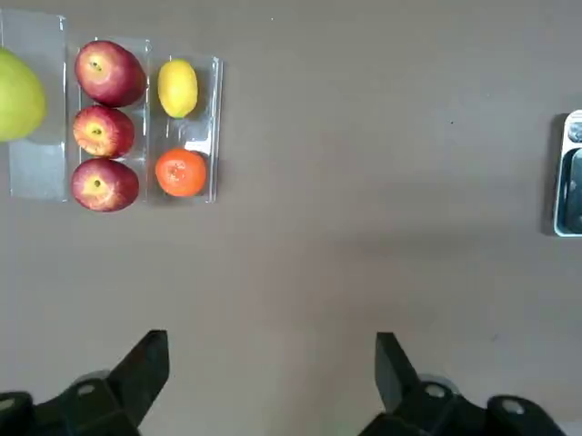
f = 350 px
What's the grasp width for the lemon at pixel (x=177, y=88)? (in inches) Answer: Maybe 2.3 inches.
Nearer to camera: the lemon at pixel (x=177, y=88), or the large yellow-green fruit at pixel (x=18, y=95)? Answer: That's the large yellow-green fruit.
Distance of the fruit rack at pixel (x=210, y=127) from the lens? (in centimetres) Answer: It's 58.2 centimetres away.
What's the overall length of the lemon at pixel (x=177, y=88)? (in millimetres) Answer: Approximately 85 millimetres.
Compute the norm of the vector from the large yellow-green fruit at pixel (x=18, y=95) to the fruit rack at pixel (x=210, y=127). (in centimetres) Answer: I'd say 25.7 centimetres.
